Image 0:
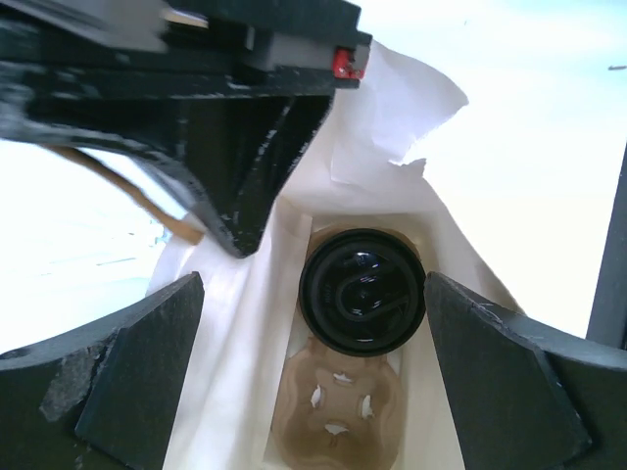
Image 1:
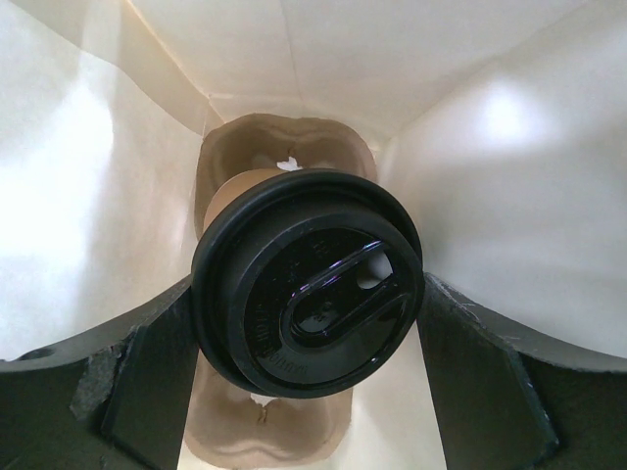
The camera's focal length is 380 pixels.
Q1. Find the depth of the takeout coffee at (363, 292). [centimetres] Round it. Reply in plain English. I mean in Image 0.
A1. The distance from the camera to the takeout coffee at (363, 292) is 26 cm.

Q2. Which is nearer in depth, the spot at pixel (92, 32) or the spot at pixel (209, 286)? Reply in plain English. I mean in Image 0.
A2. Between the spot at pixel (209, 286) and the spot at pixel (92, 32), the nearer to the camera turns out to be the spot at pixel (92, 32).

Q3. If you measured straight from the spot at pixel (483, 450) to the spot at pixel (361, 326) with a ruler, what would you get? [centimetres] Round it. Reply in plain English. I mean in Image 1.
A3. The spot at pixel (361, 326) lies at a distance from the spot at pixel (483, 450) of about 5 cm.

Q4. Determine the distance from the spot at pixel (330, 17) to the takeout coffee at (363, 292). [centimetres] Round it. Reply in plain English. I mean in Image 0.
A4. The estimated distance from the takeout coffee at (363, 292) to the spot at pixel (330, 17) is 19 cm.

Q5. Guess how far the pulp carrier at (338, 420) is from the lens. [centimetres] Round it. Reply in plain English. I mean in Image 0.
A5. The depth of the pulp carrier at (338, 420) is 34 cm.

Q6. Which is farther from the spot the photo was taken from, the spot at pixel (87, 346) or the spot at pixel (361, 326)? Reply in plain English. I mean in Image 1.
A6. Between the spot at pixel (87, 346) and the spot at pixel (361, 326), the object deeper in the scene is the spot at pixel (361, 326).

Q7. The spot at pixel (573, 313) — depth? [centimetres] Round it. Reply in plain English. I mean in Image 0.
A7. Along the camera's viewing axis, the spot at pixel (573, 313) is 33 cm out.

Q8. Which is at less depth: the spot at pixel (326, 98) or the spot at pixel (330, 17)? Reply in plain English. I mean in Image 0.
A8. The spot at pixel (326, 98) and the spot at pixel (330, 17) differ in depth, and the closer of them is the spot at pixel (330, 17).

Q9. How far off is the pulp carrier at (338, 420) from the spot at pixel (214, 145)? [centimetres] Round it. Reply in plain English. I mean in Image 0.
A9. The actual distance between the spot at pixel (214, 145) and the pulp carrier at (338, 420) is close to 30 cm.

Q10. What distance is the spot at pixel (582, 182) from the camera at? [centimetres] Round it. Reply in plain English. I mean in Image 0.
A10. The image puts the spot at pixel (582, 182) at a depth of 35 cm.

